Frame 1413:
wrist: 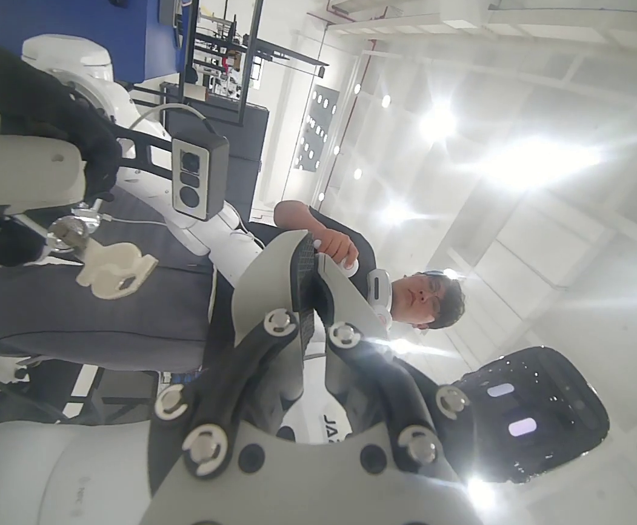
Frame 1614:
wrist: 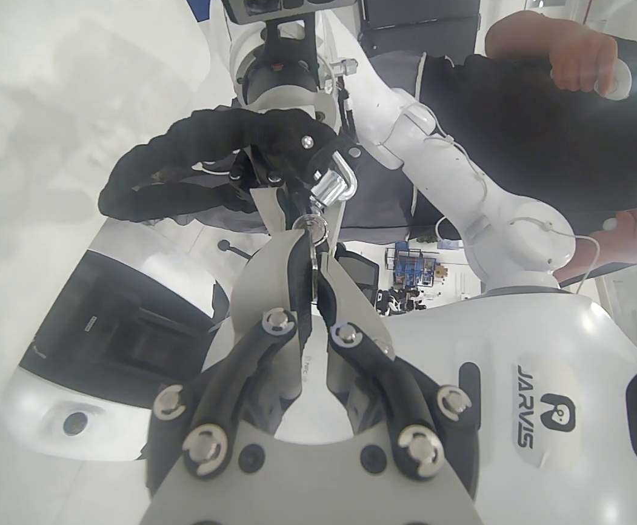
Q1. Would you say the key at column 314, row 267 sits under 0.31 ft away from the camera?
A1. no

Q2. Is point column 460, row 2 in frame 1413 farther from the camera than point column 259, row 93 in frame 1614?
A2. yes

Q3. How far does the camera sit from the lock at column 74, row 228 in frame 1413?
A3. 0.4 ft

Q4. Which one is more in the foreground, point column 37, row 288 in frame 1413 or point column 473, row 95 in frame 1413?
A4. point column 37, row 288 in frame 1413

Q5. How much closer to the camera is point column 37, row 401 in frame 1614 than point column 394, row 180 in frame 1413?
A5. 19.0 ft

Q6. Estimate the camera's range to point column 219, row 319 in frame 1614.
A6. 3.5 ft

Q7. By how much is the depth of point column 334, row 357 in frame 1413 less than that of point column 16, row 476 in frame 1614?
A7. 2.2 ft

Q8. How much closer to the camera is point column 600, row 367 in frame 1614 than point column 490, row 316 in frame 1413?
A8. 14.2 ft

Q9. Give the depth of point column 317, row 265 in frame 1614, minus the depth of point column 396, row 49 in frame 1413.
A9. -19.9 ft

